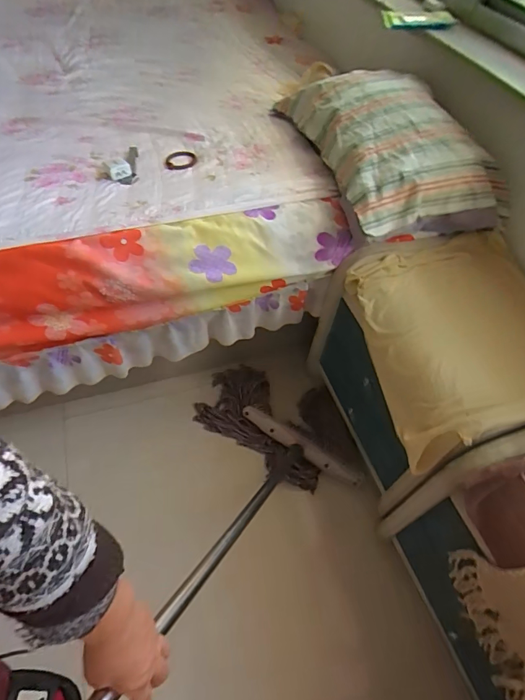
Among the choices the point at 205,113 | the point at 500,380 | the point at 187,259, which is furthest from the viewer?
the point at 205,113

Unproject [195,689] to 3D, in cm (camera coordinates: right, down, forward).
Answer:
(-13.5, 68.9, 84.9)

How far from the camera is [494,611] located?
0.636m

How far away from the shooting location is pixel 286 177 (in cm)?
95.3

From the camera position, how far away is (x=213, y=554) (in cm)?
63.3

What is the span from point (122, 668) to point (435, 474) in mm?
534

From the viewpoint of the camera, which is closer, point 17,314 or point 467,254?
point 17,314

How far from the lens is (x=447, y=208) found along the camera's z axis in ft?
2.850

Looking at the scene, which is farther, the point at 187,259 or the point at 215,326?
the point at 215,326

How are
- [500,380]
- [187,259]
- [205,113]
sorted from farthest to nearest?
[205,113], [187,259], [500,380]

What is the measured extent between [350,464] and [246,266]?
0.553m

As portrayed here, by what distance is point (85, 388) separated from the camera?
3.834 ft

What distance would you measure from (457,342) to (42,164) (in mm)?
991

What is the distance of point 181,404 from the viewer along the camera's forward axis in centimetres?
117.2

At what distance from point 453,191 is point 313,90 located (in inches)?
17.40

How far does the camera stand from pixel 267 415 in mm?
1119

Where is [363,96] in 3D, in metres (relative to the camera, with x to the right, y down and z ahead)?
(0.226, -0.569, 0.941)

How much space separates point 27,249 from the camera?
759 mm

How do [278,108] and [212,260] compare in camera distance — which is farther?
[278,108]

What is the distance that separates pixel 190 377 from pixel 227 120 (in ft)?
2.323

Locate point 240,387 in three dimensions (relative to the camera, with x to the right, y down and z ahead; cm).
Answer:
(-6.3, 10.7, 119.9)

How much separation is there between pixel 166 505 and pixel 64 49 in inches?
57.51

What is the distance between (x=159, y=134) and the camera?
1.061m
